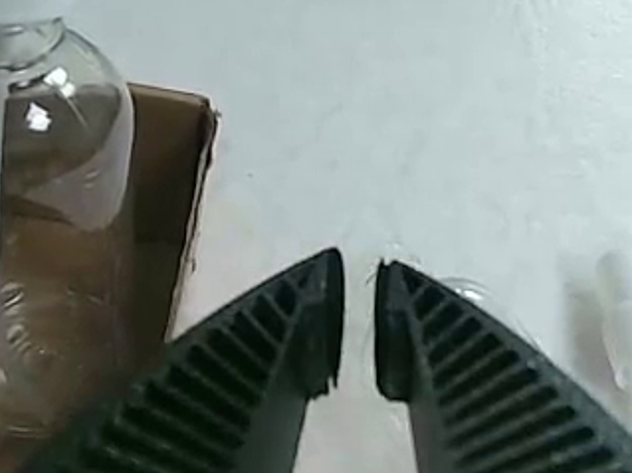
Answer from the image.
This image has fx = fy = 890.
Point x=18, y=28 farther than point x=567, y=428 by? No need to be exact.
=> Point x=18, y=28 is 54 millimetres farther back.
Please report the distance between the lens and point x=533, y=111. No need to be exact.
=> I'd estimate 324 millimetres.
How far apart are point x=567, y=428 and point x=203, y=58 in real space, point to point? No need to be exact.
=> Around 243 millimetres, point to point.
